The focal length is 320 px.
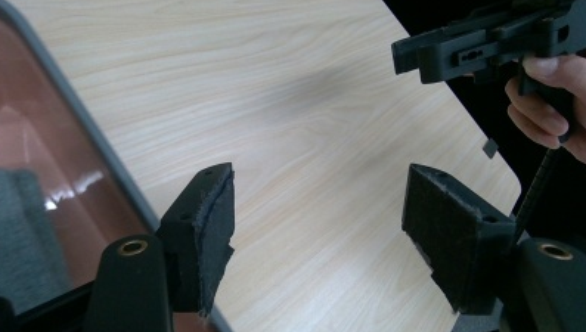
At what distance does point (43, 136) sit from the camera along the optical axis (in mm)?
208

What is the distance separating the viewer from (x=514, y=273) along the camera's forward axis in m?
0.07

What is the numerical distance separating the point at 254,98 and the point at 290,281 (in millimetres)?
176

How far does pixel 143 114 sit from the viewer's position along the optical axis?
0.26 meters

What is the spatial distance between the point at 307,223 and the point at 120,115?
0.580 ft

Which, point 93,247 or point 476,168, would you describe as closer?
point 93,247

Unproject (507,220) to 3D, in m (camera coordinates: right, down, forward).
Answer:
(0.045, 0.012, 0.068)

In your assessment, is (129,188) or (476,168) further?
(476,168)

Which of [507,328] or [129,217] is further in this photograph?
[129,217]

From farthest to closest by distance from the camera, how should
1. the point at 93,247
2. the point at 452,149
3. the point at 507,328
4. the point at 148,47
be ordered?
the point at 452,149, the point at 148,47, the point at 93,247, the point at 507,328

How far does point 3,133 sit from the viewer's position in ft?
0.66

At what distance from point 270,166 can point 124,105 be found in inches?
5.09

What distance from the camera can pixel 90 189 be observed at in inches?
7.56

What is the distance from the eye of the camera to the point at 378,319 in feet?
0.92

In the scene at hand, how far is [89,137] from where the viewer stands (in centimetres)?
14.8

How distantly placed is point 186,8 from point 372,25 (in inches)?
11.55

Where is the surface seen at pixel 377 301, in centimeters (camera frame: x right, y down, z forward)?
(7.6, 12.2, 28.8)

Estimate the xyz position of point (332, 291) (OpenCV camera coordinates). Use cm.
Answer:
(3.4, 10.6, 27.1)

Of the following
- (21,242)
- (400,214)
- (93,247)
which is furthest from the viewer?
(400,214)

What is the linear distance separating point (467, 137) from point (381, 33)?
8.28 inches

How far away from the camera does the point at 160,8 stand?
1.016 ft

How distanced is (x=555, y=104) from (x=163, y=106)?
30.0 cm

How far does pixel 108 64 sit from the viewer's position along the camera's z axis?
0.26 m
